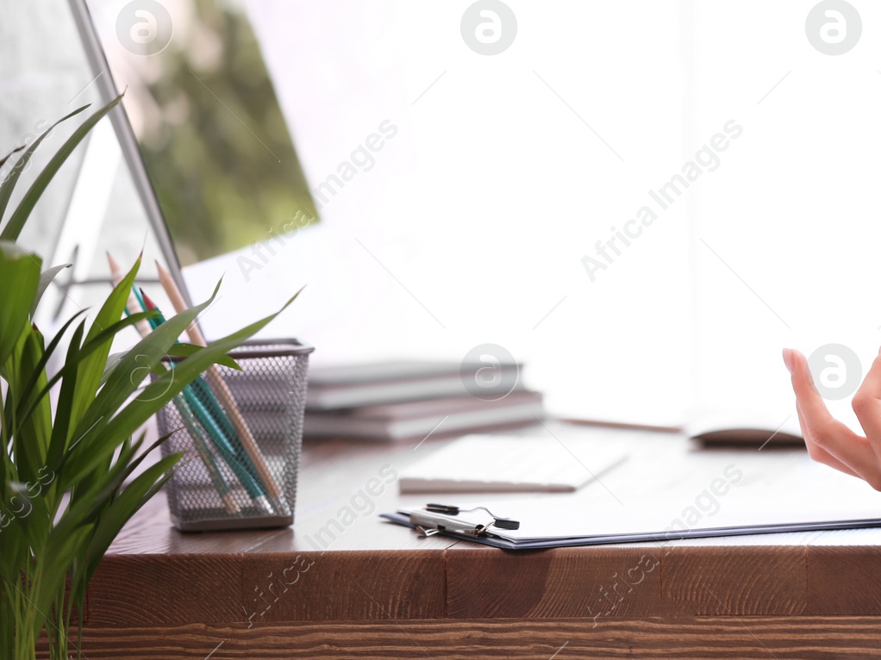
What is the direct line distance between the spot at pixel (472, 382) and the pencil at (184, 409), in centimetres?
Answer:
31.8 centimetres
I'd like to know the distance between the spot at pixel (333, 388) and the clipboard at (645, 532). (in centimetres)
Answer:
39.4 centimetres
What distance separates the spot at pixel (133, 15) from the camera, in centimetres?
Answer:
126.2 centimetres
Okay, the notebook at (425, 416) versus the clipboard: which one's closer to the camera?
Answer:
the clipboard
